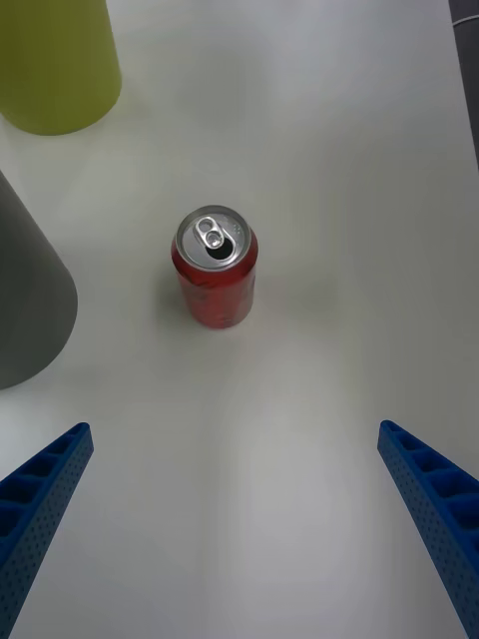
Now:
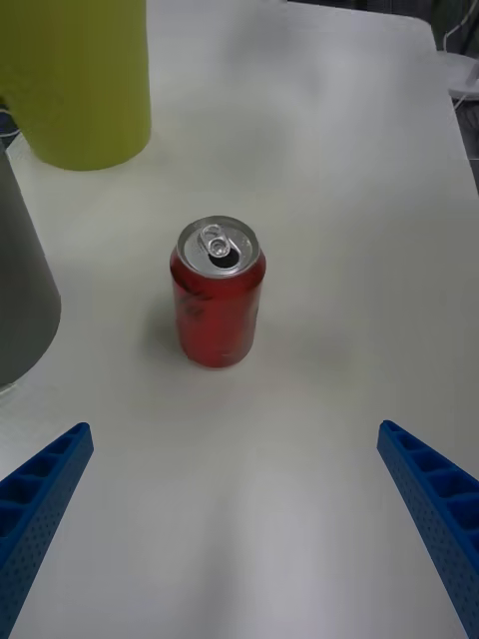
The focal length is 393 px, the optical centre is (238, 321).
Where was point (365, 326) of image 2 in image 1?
[354, 272]
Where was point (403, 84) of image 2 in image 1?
out of view
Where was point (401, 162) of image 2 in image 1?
[386, 80]
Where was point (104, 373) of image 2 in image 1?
[124, 346]
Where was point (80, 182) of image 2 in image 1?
[59, 148]
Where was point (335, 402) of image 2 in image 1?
[330, 348]
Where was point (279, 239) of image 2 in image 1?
[267, 189]
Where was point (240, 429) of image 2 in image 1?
[250, 381]
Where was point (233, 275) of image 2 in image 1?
[229, 265]
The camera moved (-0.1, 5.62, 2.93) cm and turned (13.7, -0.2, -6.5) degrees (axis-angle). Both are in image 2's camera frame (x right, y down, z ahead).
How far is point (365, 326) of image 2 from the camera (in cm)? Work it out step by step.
In image 1: (354, 272)
Lens distortion: small
Without the rotation = (354, 272) rotated by (-13.7, 0.2, 6.5) degrees = (355, 380)
Parallax in y = 380 - 326 = 54 px
Pixels from centre = 380 - 321 = 59 px
Depth = (focal length · move down - pixels from centre · move ahead) / parallax = (393 · 5.62 - 59 · 2.93) / 54 = (2208.66 - 172.87) / 54 = 2035.79 / 54 = 37.7 cm
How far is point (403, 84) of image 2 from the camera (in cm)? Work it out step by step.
In image 1: out of view, so can't triangulate
Depth ≈ 64.6 cm
